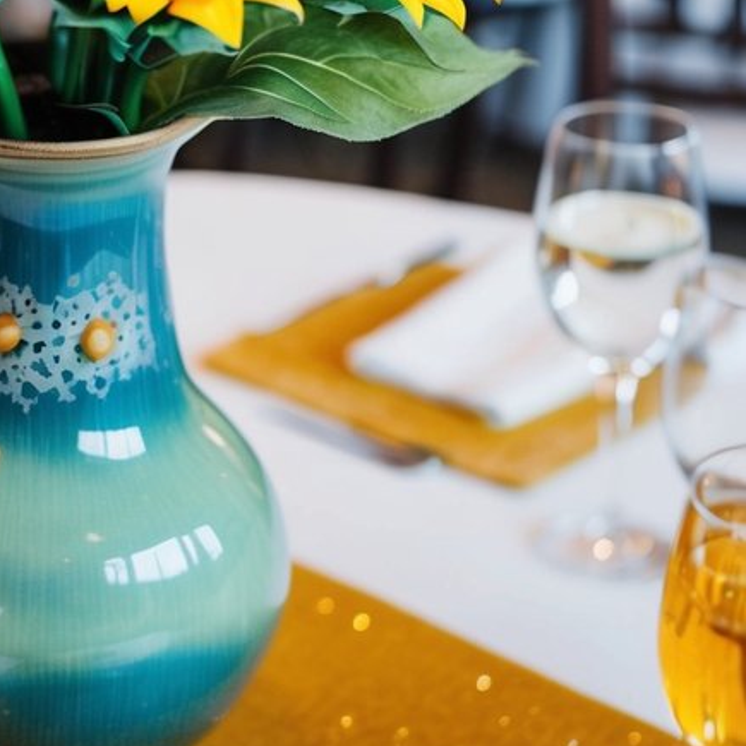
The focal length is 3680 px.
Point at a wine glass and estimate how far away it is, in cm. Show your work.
Location: (618, 276)
Edges: (601, 570), (626, 102)
Size in pixels = √((626 − 601)² + (570 − 102)²) = 469 px
True size ≈ 20.5 cm
Depth = focal length × true size / size in pixels = 3680 × 20.5 / 469 = 160.9 cm
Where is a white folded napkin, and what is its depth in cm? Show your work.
Location: (481, 343)
Edges: (352, 343), (582, 352)
Size in pixels = √((582 − 352)² + (352 − 343)²) = 230 px
True size ≈ 10.7 cm
Depth = focal length × true size / size in pixels = 3680 × 10.7 / 230 = 171.2 cm
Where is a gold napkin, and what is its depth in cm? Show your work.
Location: (397, 410)
Edges: (242, 336), (592, 448)
Size in pixels = √((592 − 242)² + (448 − 336)²) = 367 px
True size ≈ 16.7 cm
Depth = focal length × true size / size in pixels = 3680 × 16.7 / 367 = 167.5 cm
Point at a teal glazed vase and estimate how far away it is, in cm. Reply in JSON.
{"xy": [30, 496], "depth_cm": 131.4}
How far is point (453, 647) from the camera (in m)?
1.47
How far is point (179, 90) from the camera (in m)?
1.31
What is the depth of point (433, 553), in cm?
154.8
